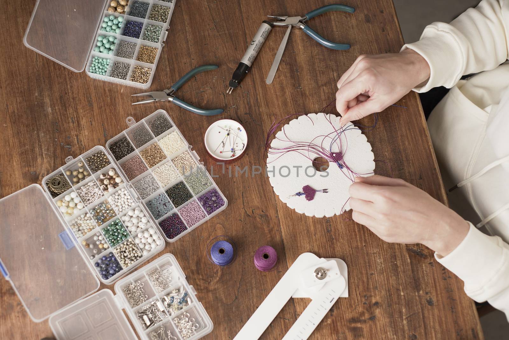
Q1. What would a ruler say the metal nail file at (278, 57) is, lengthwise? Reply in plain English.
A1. Best guess, 3.4in.

